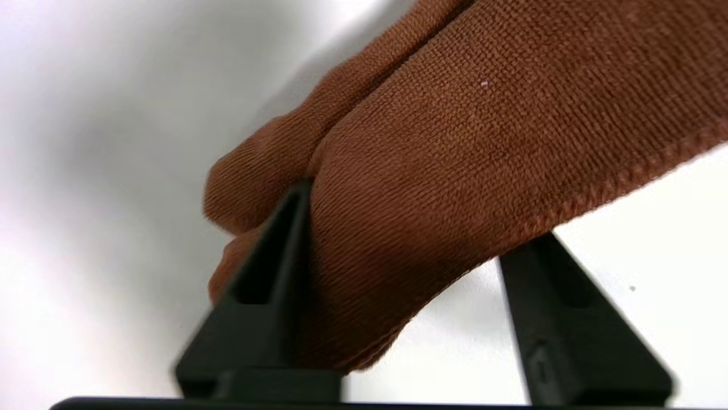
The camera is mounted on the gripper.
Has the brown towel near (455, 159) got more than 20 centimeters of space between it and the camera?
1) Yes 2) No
2
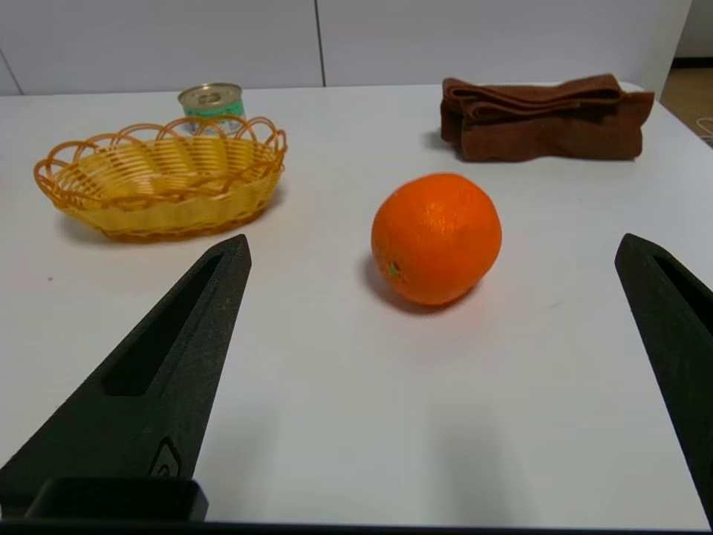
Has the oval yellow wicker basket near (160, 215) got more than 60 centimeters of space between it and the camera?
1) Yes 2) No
2
